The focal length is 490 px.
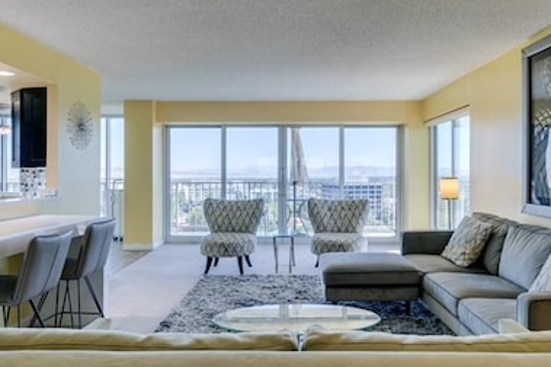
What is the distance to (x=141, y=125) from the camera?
771 centimetres

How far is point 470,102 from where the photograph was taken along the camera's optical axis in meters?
5.49

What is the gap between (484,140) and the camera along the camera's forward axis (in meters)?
5.05

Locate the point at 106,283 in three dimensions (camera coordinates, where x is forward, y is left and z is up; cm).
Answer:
(438, 148, -87)

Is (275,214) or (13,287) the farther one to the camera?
(275,214)

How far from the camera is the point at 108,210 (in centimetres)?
879

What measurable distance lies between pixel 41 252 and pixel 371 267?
2.53m

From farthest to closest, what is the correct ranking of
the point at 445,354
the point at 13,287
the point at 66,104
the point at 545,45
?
1. the point at 66,104
2. the point at 545,45
3. the point at 13,287
4. the point at 445,354

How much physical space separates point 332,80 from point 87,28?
3067 mm

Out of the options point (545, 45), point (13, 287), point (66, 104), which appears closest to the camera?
point (13, 287)

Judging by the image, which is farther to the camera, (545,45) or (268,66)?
(268,66)

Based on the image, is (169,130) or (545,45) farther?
(169,130)

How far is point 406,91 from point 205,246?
3.46 m

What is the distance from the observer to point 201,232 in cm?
836

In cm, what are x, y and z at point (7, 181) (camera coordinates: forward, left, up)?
(853, 458, 5)

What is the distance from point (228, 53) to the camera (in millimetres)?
4493

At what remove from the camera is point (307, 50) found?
438 cm

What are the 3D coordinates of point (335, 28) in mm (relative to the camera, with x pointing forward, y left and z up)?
(3688, -458, 1188)

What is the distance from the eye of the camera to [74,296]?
4.31 metres

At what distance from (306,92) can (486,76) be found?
2578mm

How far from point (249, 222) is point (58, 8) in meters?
3.80

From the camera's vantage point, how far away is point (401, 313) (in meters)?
4.22

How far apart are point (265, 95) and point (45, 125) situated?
337cm
